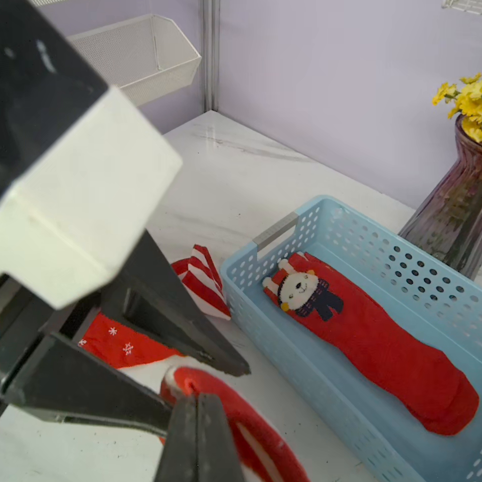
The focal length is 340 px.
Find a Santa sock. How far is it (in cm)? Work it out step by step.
Pixel: (318, 296)
Edges: (354, 365), (392, 320)
Apparent span = √((392 - 354)² + (365 - 320)²) = 59 px
Physical span ≈ 7.4 cm
Depth = focal length × physical span / apparent span = 340 × 7.4 / 59 = 42.6 cm
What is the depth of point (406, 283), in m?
0.435
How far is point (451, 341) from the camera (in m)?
0.413
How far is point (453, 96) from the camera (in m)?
0.367
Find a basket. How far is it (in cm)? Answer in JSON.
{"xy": [457, 481], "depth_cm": 31.8}
